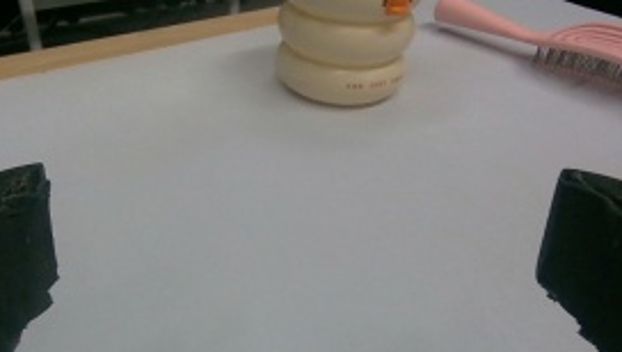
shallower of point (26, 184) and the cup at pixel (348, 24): Point (26, 184)
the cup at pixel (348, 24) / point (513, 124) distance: 14.6 centimetres
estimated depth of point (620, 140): 38.2 centimetres
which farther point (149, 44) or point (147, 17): Point (147, 17)
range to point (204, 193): 28.6 centimetres
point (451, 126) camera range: 37.6 centimetres
